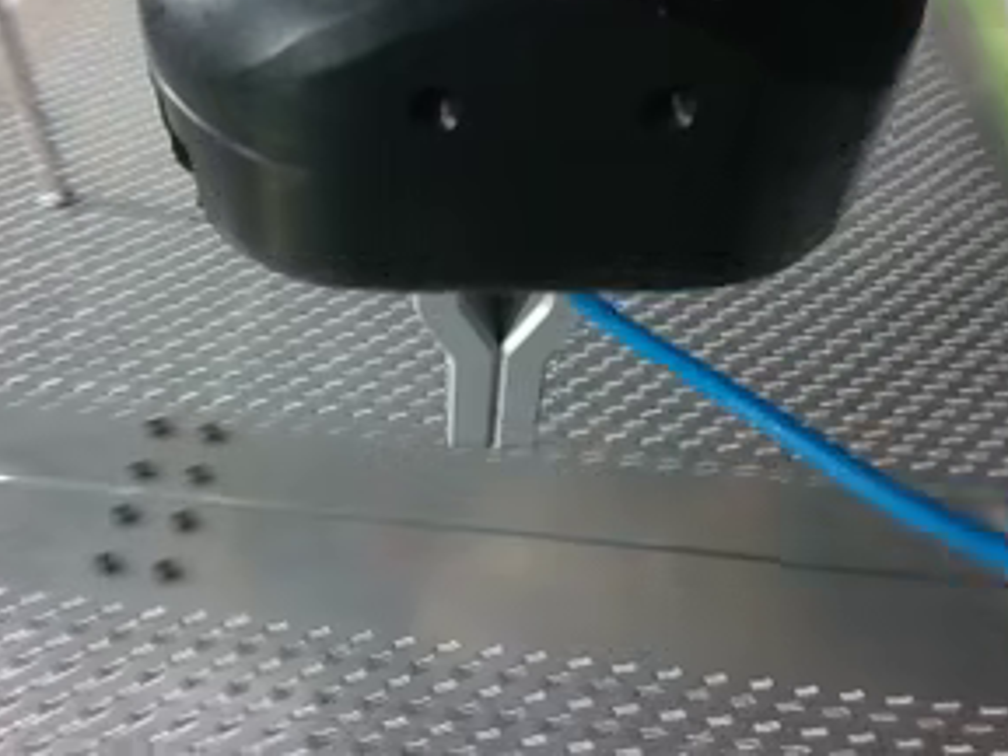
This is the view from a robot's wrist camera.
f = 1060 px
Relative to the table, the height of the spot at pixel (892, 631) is 0mm.
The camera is 441mm above the table.
